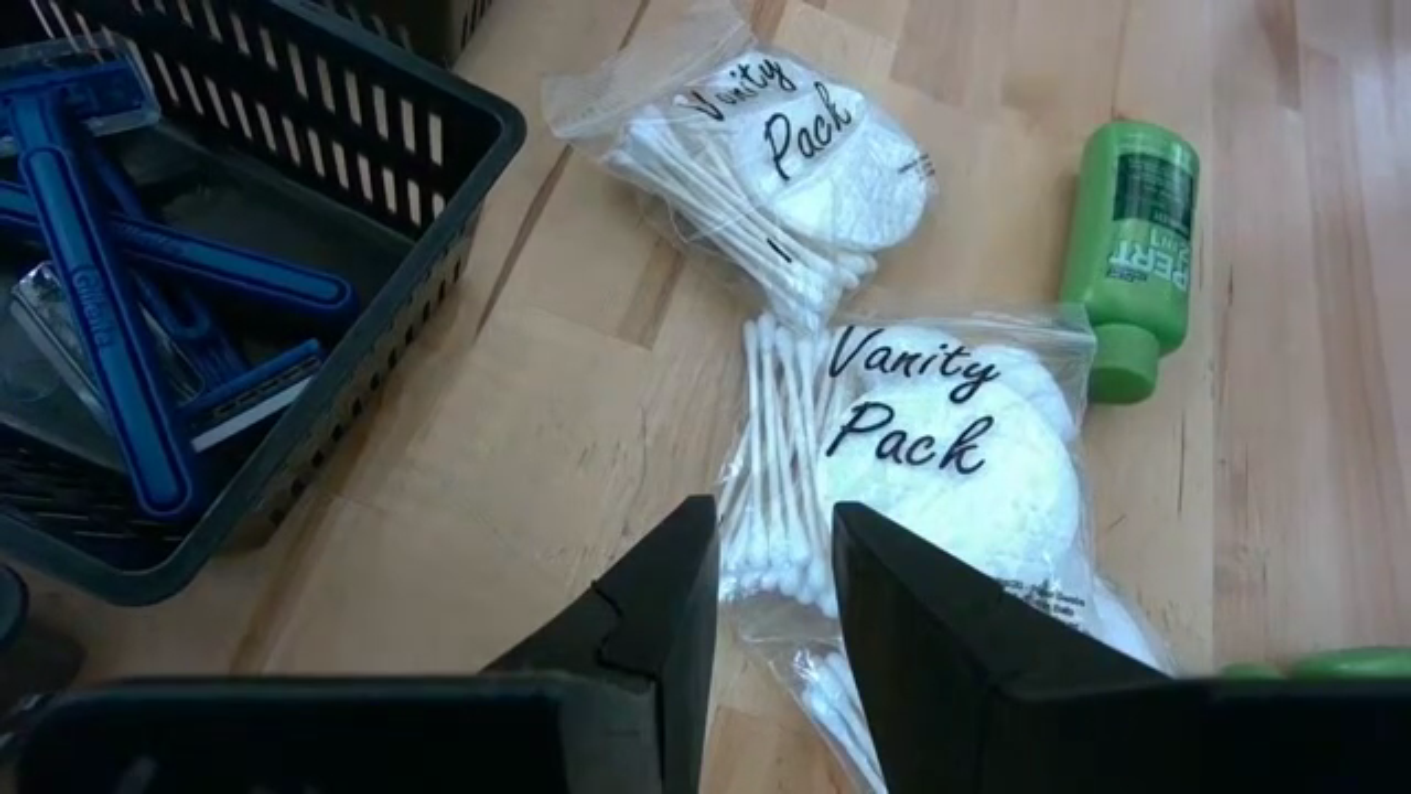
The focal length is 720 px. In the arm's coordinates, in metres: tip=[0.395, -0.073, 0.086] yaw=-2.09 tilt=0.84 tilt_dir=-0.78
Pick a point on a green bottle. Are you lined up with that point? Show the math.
Green bottle: pixel (1129, 243)
Where the gripper would land, going straight down: (674, 609)
Error right in the image ≈ 0.129 m
Error up in the image ≈ 0.105 m
Image right, in the arm's axes = (cos(yaw), sin(yaw)) = (cos(-2.09), sin(-2.09)) = (-0.496, -0.868)
Image up, in the arm's axes = (-sin(yaw), cos(yaw)) = (0.868, -0.496)
Move = error right * image right + error up * image up = 0.129 * (-0.496, -0.868) + 0.105 * (0.868, -0.496) = (0.027, -0.164) m
Goal = tip + move = (0.395, -0.073) + (0.027, -0.164) = (0.422, -0.237) m
Distance to move = sqrt(0.027^2 + (-0.164)^2) = 0.166 m
Lined up (within 0.02 m)? 0.166 >= 0.02, so no
